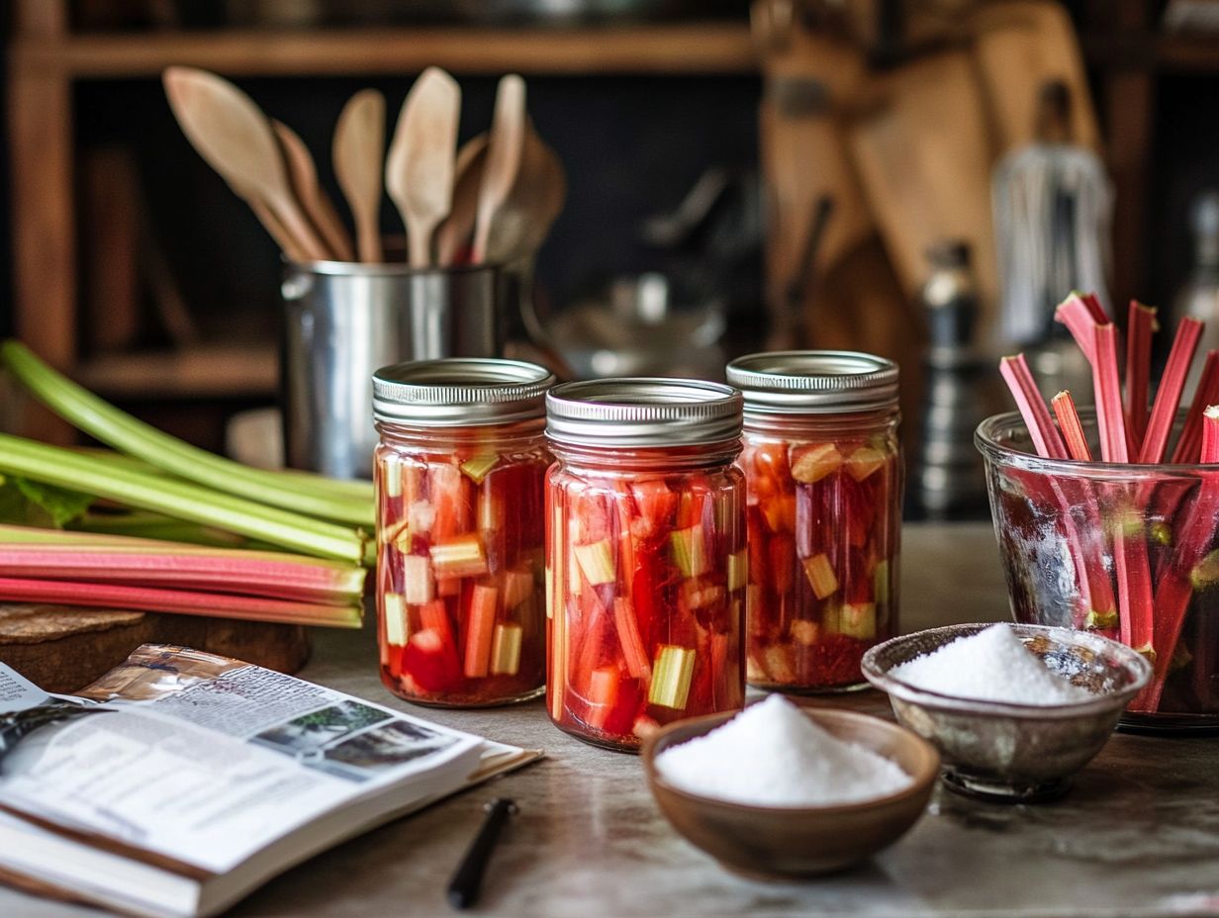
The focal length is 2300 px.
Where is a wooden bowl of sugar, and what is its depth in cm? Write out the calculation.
Pixel: (789, 787)
Edges: (650, 785), (930, 790)
Size in pixels = √((930 − 650)² + (790 − 785)²) = 280 px
Actual size ≈ 10.3 cm
Distance = focal length × actual size / size in pixels = 2300 × 10.3 / 280 = 84.6 cm
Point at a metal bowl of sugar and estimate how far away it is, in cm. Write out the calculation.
Pixel: (1006, 727)
Edges: (893, 712), (1138, 692)
Size in pixels = √((1138 − 893)² + (712 − 692)²) = 246 px
Actual size ≈ 9.6 cm
Distance = focal length × actual size / size in pixels = 2300 × 9.6 / 246 = 89.8 cm
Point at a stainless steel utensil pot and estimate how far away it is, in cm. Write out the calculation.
Pixel: (368, 341)
Edges: (285, 417), (481, 266)
Size in pixels = √((481 − 285)² + (417 − 266)²) = 247 px
Actual size ≈ 13.1 cm
Distance = focal length × actual size / size in pixels = 2300 × 13.1 / 247 = 122.0 cm
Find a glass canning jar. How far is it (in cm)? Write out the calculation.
Pixel: (645, 555)
Edges: (634, 749), (649, 379)
Size in pixels = √((649 − 634)² + (749 − 379)²) = 370 px
Actual size ≈ 15.4 cm
Distance = focal length × actual size / size in pixels = 2300 × 15.4 / 370 = 95.7 cm
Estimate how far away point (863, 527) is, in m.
1.040
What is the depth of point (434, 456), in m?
1.020
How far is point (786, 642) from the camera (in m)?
1.044
